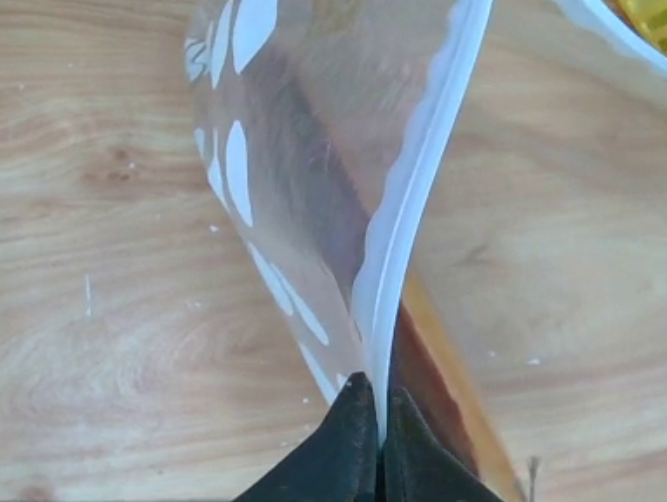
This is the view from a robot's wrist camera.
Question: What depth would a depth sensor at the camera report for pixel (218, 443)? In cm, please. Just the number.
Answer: 35.6

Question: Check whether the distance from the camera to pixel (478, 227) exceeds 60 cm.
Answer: no

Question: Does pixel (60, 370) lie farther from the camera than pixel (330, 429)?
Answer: yes

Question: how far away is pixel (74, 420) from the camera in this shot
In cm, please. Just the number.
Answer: 34.7

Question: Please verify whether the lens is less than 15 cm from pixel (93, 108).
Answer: no

